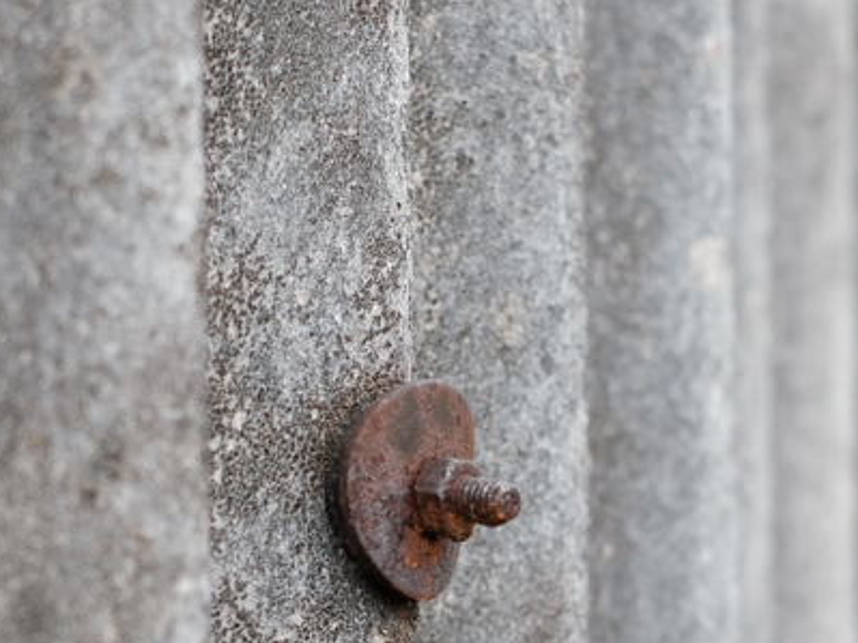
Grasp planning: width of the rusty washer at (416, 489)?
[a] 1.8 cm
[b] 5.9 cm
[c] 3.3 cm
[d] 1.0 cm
[c]
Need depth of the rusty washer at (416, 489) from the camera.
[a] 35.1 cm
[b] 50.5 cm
[a]
